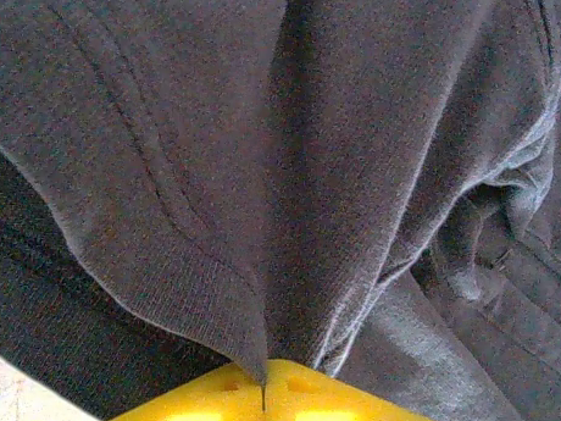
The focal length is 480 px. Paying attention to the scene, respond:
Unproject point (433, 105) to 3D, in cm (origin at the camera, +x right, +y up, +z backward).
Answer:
(3.3, 2.3, -10.6)

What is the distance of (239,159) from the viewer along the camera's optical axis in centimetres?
9.8

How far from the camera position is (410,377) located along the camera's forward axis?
0.516ft

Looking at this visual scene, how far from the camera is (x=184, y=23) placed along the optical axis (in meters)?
0.085

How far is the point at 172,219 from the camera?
0.277ft

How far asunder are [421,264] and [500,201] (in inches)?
1.54

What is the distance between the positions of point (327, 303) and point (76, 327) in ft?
0.168

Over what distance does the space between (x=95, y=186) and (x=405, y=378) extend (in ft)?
0.402

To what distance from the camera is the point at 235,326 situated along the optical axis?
0.085m

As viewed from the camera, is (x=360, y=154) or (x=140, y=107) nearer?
(x=140, y=107)

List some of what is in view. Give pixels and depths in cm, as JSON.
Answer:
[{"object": "grey cloth", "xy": [365, 95], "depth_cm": 10.4}]

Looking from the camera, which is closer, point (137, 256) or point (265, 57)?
point (137, 256)

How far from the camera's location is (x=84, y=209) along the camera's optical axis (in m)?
0.074

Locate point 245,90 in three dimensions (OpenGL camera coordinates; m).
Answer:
(-0.007, 0.025, -0.099)

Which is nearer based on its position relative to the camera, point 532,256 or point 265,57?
point 265,57

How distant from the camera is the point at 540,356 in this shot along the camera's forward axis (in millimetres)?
221

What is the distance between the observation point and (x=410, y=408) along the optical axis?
0.162 metres
